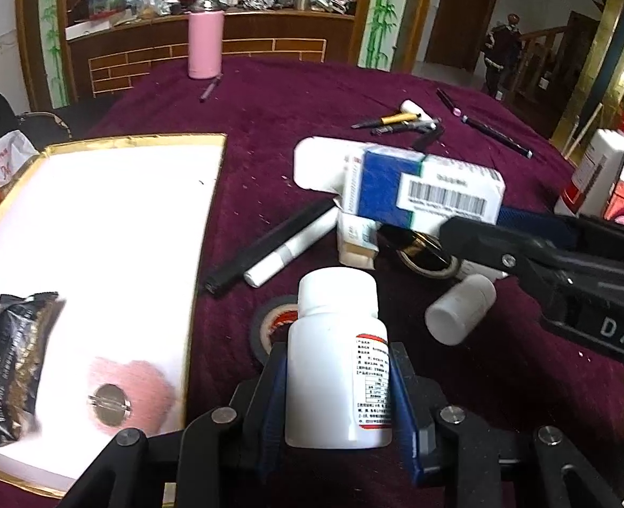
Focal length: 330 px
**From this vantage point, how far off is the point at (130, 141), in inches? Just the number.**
11.4

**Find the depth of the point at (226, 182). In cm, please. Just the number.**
32.6

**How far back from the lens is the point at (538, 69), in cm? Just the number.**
252.6

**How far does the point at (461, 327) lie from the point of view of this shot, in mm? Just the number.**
202

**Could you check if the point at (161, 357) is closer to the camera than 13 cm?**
no

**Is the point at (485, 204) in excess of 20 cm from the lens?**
no

